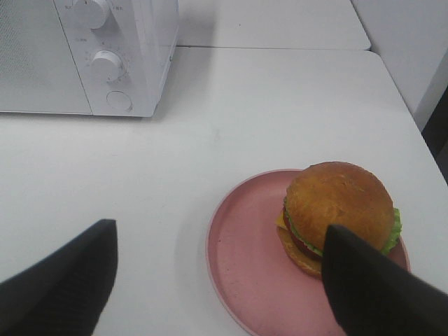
Q1. How far across, left or right, is the burger from the jaws (inches)? Use a full sentence.
A1. The sideways correction needed to align the end effector with the burger is 4.1 inches right.

Q2. Looking down the gripper's axis, how far ahead of the tips is the burger (inches)? Use a full sentence.
A2. To be level with the burger, the gripper must still advance 6.5 inches.

